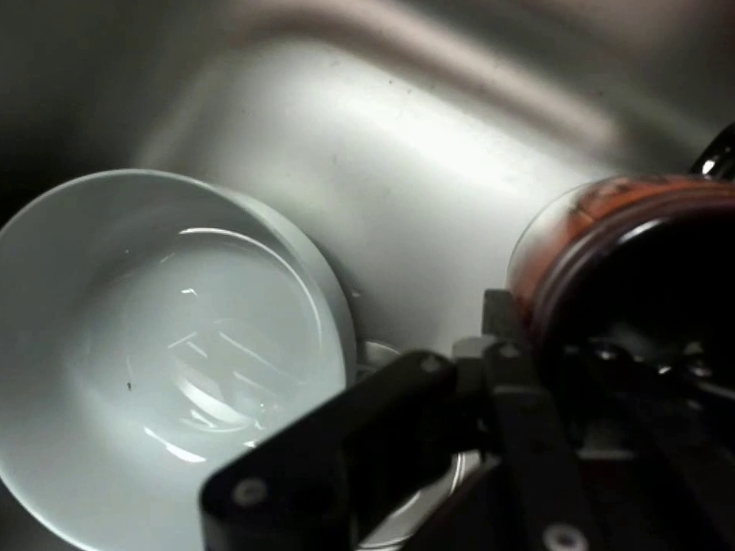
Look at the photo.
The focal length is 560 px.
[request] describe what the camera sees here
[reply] A black gripper reaches into a metal basin beside a round white bowl on the left and a dark-mouthed container with an orange-red outside on the right.
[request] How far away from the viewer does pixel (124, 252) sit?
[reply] ~30.5 cm
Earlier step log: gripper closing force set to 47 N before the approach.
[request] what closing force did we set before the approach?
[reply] The closing force was set to 47 N.
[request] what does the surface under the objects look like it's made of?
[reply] It looks like smooth, shiny metal, probably stainless steel.
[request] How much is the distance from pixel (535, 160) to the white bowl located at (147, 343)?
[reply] ~22.4 cm
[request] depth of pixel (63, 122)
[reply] ~29.3 cm
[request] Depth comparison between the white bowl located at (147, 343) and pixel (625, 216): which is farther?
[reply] the white bowl located at (147, 343)
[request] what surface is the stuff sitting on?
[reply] Bottom of a metal sink or basin
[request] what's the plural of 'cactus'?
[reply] The plural is 'cacti', though 'cactuses' is also accepted.
